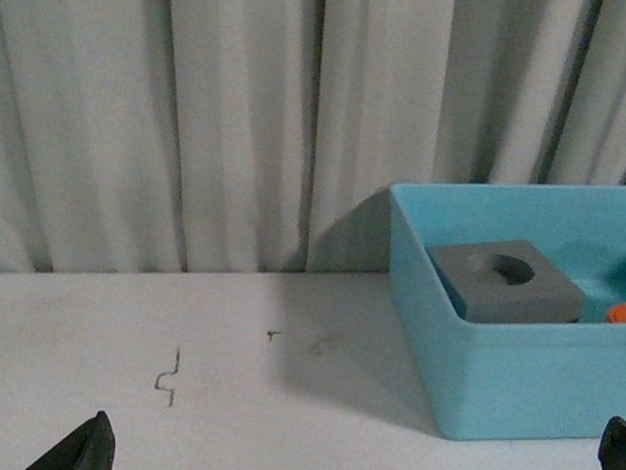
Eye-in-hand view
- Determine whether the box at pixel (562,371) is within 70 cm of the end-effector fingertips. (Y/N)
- Y.
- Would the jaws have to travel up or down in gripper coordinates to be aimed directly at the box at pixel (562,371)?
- Down.
